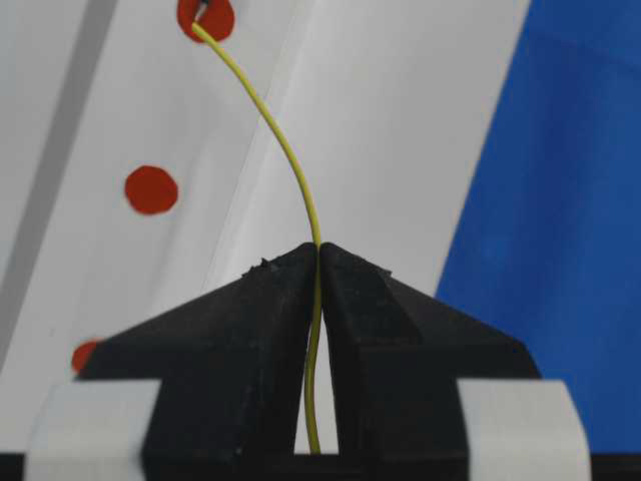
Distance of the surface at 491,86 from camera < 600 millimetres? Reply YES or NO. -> YES
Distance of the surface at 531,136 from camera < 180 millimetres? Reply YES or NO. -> NO
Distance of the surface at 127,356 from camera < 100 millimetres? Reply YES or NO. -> YES
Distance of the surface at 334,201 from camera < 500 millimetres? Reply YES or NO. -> YES
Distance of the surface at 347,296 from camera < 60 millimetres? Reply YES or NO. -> NO
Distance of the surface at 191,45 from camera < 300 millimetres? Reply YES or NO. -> YES
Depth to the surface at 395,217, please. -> About 241 millimetres.
